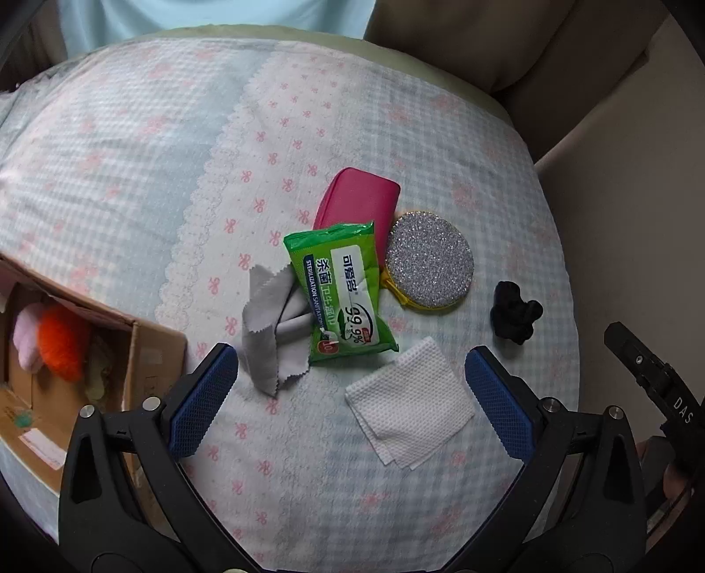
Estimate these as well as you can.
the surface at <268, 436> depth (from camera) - 197 millimeters
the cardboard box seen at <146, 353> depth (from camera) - 127 millimeters
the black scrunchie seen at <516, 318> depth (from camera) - 250 millimeters
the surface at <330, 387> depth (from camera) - 227 millimeters
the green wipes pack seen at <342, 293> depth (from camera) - 207 millimeters
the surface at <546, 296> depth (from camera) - 322 millimeters
